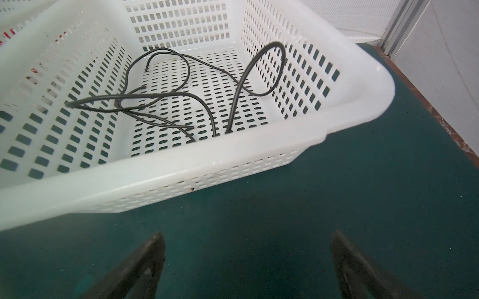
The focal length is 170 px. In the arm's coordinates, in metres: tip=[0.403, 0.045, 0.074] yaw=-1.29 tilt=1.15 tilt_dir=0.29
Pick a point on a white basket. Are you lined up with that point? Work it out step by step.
White basket: at (335, 90)
Spot straight below the gripper: (247, 256)
Offset right in the picture ~ 0.069 m
Offset up in the picture ~ 0.091 m
Picture right, in the arm's axes = (cos(yaw), sin(yaw)) = (cos(-1.29), sin(-1.29)) = (0.277, -0.961)
Picture up, in the arm's axes = (-sin(yaw), cos(yaw)) = (0.961, 0.277)
Move = offset right * picture right + offset up * picture up = 0.069 * (0.277, -0.961) + 0.091 * (0.961, 0.277) = (0.107, -0.041) m
Target = tip + move = (0.403, 0.045) + (0.107, -0.041) = (0.510, 0.004) m
Length of the move = sqrt(0.107**2 + (-0.041)**2) = 0.115 m
Lined up (within 0.02 m)? 0.115 >= 0.02, so no
